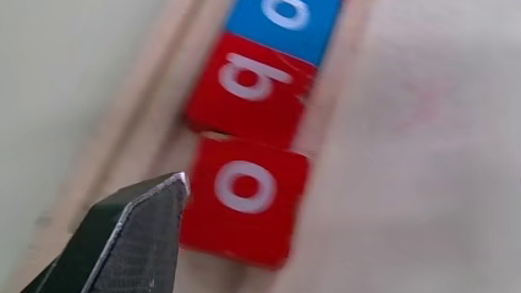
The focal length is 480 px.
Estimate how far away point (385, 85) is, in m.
0.160
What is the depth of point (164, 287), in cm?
8.7
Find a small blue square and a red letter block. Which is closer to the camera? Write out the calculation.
Small blue square: at (284, 10), depth ≈ 15.5 cm
Red letter block: at (246, 184), depth ≈ 13.0 cm
Compare the depths: 13.0 < 15.5
Closer to the camera: red letter block
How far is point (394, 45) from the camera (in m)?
0.166
